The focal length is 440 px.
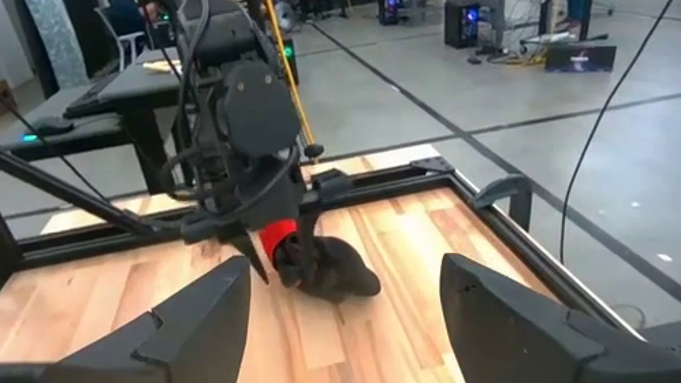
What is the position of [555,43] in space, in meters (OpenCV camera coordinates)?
(1.969, -1.362, 4.219)

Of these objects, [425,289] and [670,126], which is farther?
[670,126]

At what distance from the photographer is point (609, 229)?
2058 millimetres

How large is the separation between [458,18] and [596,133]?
293.3 cm

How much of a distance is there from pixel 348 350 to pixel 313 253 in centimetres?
11.2

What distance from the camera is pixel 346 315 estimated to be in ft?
1.711

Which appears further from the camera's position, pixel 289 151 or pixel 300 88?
pixel 300 88

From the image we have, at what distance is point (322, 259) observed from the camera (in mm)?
540

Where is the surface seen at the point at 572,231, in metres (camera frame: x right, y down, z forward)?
(1.039, 0.183, 2.066)

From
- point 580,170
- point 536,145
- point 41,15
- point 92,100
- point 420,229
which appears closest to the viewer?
point 420,229

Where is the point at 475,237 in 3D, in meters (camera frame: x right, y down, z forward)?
(0.187, 0.065, 0.635)

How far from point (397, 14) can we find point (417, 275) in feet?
22.002

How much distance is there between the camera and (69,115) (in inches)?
45.54

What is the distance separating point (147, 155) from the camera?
113.5 cm

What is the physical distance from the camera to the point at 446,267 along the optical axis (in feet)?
0.353

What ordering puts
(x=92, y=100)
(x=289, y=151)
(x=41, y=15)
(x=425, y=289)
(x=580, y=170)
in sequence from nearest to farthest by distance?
1. (x=289, y=151)
2. (x=425, y=289)
3. (x=92, y=100)
4. (x=580, y=170)
5. (x=41, y=15)

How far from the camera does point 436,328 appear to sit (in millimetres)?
494

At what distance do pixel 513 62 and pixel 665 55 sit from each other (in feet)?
4.013

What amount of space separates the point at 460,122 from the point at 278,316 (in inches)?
120.72

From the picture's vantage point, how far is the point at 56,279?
633 millimetres

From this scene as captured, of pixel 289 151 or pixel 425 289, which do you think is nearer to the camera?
pixel 289 151

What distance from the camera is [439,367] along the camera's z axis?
449mm

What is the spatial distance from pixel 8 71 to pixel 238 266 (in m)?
6.386
